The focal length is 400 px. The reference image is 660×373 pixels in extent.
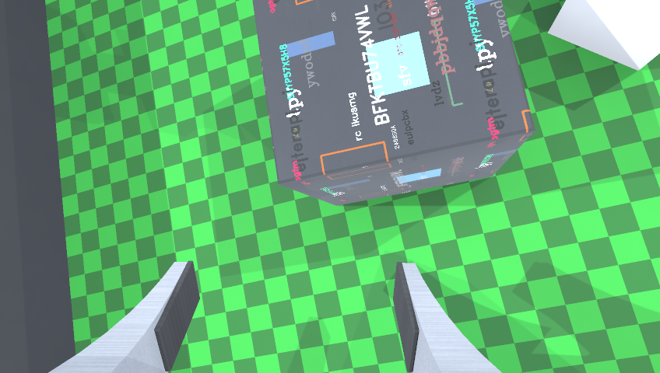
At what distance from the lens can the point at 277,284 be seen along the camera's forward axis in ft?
0.653

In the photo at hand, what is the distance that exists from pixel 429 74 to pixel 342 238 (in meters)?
0.101

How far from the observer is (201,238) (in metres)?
0.213

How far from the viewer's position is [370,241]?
0.191 metres

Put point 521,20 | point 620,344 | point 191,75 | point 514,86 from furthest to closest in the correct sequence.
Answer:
point 191,75 → point 521,20 → point 620,344 → point 514,86

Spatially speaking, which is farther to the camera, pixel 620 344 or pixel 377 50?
pixel 620 344

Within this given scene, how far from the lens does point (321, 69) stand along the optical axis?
0.399 ft

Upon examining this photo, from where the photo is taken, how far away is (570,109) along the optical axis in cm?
17.7

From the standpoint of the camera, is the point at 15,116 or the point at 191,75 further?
the point at 15,116

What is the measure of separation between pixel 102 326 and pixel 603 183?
0.259m

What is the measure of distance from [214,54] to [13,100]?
0.513m

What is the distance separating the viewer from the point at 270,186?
207 millimetres

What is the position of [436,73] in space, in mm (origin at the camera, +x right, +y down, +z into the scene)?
(30, -32, 113)

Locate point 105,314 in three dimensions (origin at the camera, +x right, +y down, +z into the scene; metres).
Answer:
(-0.124, 0.071, 0.221)

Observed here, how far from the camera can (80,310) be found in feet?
0.738

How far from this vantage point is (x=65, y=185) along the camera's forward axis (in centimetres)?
23.9

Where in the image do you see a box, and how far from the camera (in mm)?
(389, 94), 115 mm

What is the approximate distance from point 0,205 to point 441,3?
0.607 meters
